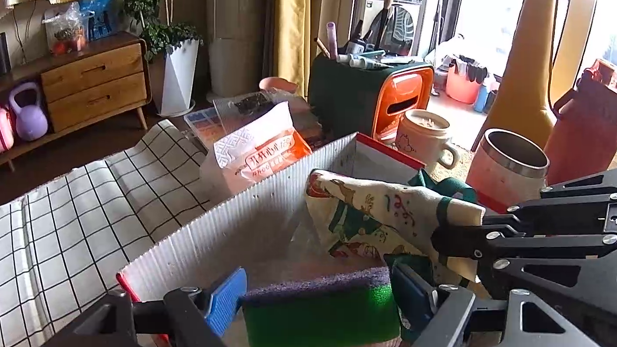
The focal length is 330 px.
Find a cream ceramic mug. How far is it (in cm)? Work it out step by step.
Pixel: (424, 136)
Edge pixels: (400, 118), (458, 162)
Size in the image = √((458 - 400)² + (162 - 118)²) = 73 px
Actual size ≈ 10.2 cm
Distance = focal length × actual size / size in the image = 330 × 10.2 / 73 = 46.1 cm
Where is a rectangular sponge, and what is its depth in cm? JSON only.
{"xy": [322, 311], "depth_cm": 12.1}
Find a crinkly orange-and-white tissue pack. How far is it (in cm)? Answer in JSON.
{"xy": [257, 156], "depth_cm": 34.3}
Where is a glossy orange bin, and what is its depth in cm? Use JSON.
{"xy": [404, 98], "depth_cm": 48.3}
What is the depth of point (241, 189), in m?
0.333
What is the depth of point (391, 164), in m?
0.325
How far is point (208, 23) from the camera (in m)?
1.431
